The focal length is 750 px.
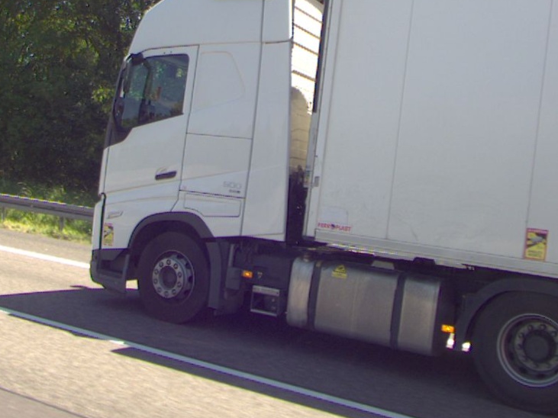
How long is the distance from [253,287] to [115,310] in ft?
6.28

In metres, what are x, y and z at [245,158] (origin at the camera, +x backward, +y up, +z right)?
(-7.84, 0.51, -0.37)

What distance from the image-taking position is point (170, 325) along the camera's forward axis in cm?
823

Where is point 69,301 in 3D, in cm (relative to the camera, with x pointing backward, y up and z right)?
(-889, -107, -253)

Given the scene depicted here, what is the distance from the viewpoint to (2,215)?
18.3 metres

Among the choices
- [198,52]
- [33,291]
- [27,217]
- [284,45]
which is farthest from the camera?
[27,217]

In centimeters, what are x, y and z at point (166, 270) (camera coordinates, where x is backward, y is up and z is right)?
(-826, -66, -127)

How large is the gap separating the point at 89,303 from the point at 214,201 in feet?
7.14

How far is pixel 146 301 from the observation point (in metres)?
9.61

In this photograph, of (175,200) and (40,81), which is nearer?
(175,200)

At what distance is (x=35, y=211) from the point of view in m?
17.3

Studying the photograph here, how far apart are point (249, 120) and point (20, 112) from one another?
1860cm

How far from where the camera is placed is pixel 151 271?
8368mm

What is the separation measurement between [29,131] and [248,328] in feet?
59.5

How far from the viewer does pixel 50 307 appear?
837 centimetres

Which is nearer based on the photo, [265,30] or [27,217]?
[265,30]

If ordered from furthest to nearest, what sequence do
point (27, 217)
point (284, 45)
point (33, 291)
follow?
point (27, 217), point (33, 291), point (284, 45)

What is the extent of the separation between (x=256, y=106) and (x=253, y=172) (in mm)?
671

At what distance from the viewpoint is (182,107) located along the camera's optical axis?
26.9 feet

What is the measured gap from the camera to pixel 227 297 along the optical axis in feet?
26.1

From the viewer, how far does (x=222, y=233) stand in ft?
27.9

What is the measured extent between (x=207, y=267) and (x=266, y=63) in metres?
2.16
